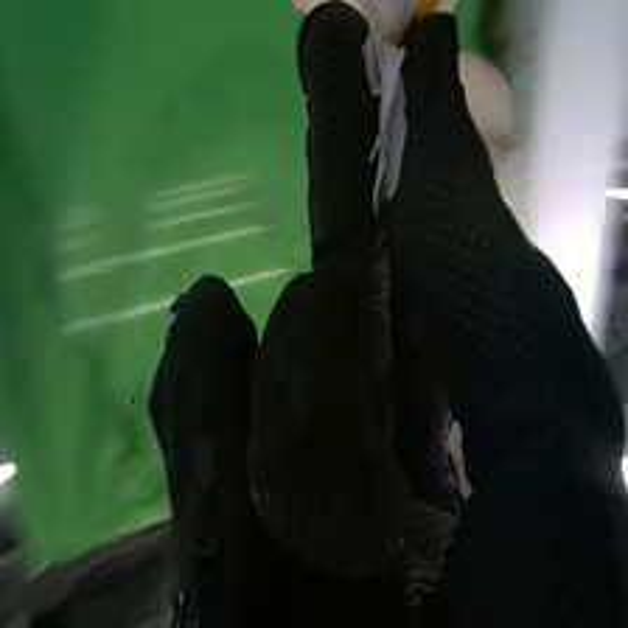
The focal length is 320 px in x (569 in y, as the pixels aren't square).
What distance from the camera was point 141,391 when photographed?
1.064m

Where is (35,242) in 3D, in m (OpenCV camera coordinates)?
(-0.797, -0.110, 0.887)

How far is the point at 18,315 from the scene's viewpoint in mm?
893

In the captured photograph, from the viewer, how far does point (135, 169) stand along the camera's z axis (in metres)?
0.960

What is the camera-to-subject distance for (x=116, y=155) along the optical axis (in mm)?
935

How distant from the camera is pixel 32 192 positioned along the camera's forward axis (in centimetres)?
87.4

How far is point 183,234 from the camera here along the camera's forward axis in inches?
40.99

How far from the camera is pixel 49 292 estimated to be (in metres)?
0.916

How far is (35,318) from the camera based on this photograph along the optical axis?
91.1 centimetres

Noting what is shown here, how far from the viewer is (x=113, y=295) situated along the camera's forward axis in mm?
985
